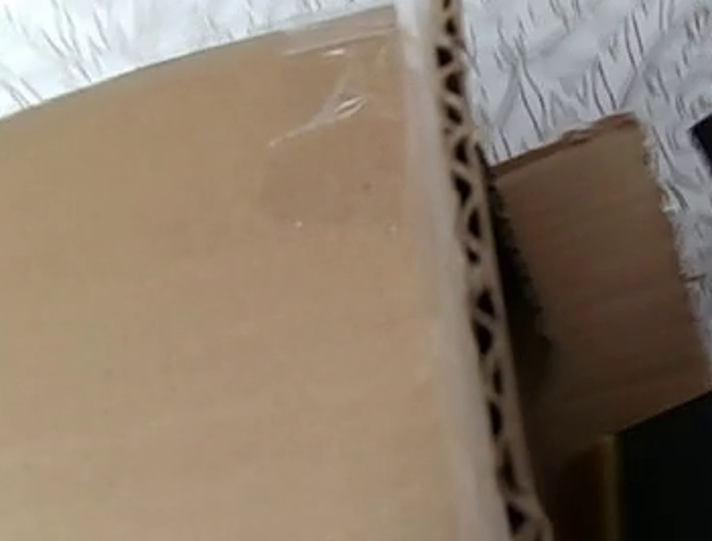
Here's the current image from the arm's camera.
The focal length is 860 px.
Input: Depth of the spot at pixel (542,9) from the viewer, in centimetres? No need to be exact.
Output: 43 cm
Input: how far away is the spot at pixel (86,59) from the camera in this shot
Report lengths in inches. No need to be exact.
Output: 16 in
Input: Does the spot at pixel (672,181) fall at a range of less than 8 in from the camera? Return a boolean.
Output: false
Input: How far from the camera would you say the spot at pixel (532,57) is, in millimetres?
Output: 437 mm
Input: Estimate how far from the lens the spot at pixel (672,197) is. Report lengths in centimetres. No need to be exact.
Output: 47 cm
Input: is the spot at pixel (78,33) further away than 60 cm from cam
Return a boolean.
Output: false
